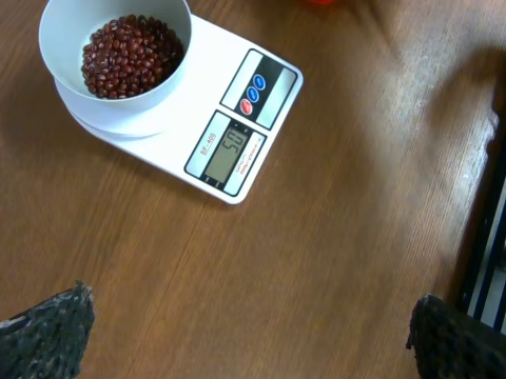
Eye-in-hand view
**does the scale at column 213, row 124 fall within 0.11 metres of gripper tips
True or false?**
false

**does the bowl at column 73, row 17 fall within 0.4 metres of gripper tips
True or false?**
true

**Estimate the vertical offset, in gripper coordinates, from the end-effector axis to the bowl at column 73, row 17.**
0.078 metres up

